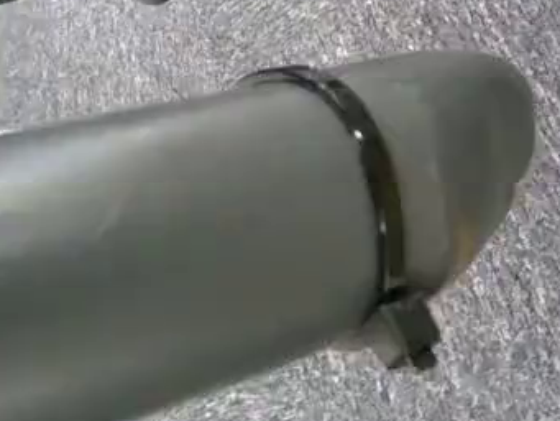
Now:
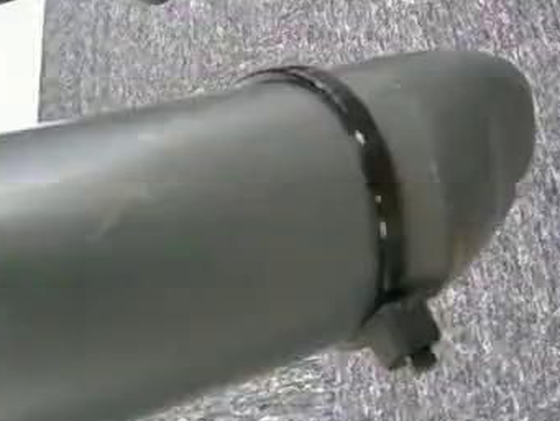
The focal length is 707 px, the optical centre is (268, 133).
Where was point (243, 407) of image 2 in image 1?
out of view
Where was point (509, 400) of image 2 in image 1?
out of view
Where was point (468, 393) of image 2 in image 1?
out of view
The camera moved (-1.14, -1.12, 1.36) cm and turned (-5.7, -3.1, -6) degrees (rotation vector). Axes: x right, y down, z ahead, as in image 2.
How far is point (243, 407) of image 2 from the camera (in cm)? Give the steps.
Same point in image 1: out of view, so can't triangulate
Depth by eye ≈ 72.2 cm
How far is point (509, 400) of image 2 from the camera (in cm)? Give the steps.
Same point in image 1: out of view, so can't triangulate
Depth by eye ≈ 54.2 cm
